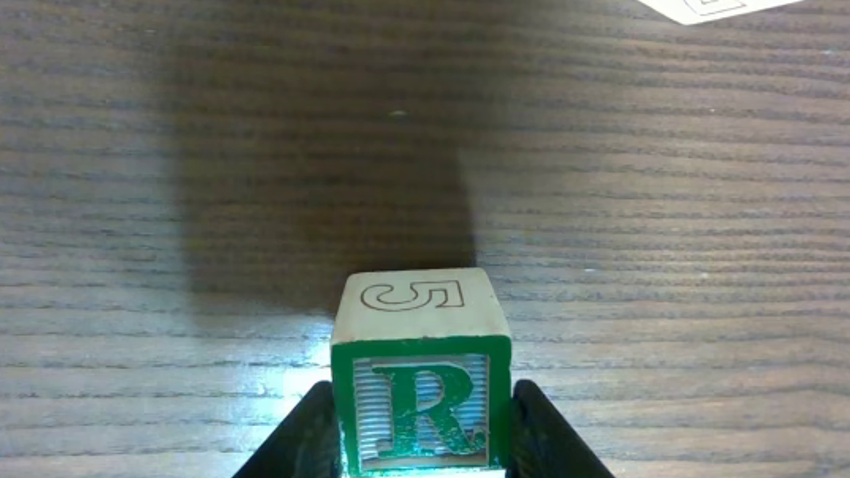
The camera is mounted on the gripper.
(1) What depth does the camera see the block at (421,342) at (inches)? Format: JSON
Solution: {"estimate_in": 3.4}
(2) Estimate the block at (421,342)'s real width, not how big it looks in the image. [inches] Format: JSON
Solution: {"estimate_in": 1.2}
